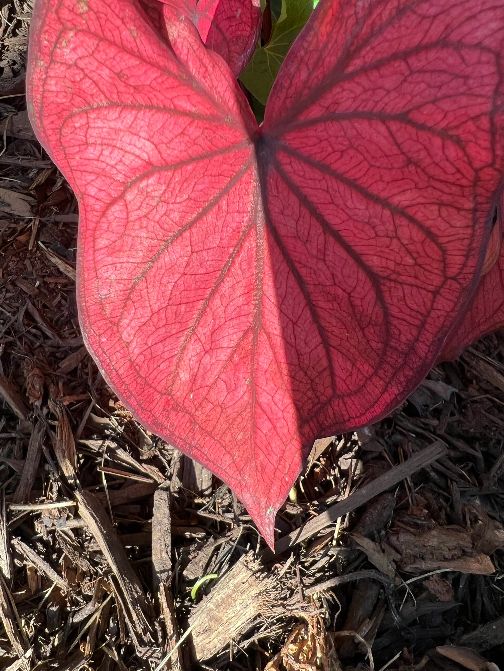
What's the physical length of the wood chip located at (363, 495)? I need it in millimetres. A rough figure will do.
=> 90 millimeters
